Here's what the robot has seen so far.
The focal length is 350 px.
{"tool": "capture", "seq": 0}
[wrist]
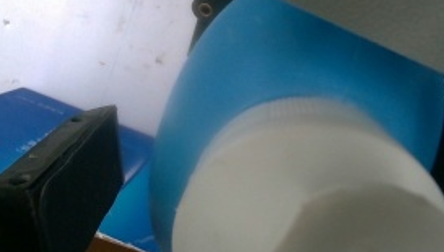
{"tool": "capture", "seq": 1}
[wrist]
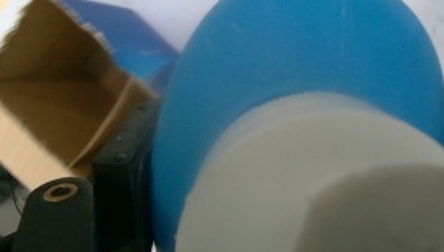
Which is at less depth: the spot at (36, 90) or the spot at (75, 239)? spot at (75, 239)
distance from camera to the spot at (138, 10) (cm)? 41.5
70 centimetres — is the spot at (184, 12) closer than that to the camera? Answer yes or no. Yes.
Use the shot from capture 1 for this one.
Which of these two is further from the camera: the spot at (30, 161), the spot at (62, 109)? spot at (30, 161)
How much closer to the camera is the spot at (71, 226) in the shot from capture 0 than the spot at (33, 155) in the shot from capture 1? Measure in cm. 42.1
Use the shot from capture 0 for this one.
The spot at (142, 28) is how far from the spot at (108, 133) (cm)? 25.3
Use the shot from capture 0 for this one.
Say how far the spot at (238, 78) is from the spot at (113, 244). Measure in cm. 31.3
